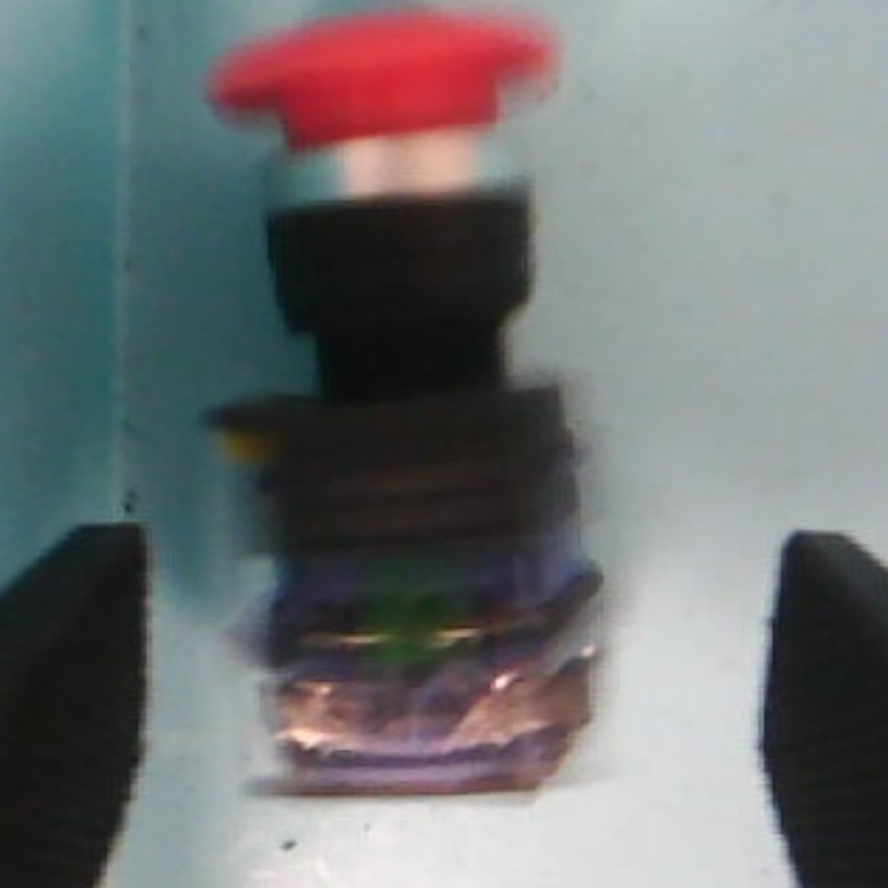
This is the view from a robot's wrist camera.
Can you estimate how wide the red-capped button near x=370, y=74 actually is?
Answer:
~1.4cm
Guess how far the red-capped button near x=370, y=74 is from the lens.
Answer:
~15.9cm
